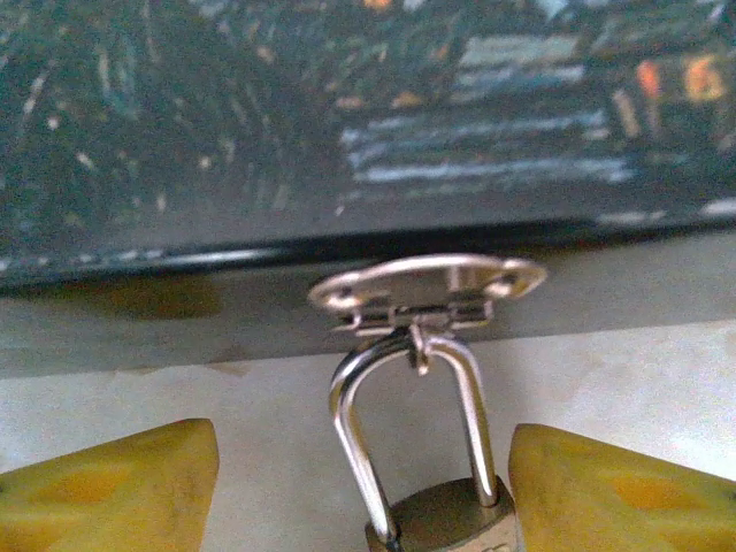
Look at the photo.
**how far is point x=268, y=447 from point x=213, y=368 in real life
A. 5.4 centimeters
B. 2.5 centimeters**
B

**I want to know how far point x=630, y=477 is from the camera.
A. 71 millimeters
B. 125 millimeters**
A

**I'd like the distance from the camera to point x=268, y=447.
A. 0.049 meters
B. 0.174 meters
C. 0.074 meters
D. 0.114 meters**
D

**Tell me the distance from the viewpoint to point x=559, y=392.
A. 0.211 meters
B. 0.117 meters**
B

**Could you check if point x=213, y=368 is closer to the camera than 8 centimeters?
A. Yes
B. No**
B

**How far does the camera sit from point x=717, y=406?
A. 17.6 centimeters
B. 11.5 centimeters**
B

